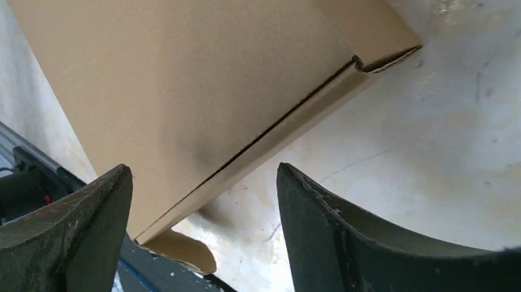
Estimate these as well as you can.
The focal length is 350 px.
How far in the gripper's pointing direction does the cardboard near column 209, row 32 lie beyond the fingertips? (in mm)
~31mm
